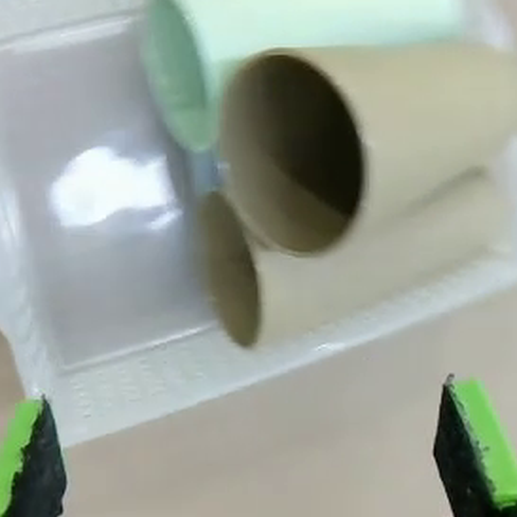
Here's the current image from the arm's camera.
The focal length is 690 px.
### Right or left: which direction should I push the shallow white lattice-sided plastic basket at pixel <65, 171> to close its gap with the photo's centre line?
right

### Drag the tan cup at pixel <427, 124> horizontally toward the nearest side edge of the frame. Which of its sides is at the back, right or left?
left

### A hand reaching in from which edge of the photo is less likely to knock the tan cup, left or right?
left

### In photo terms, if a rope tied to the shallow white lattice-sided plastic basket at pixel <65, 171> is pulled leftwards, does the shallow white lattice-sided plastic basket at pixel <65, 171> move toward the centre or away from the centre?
away from the centre

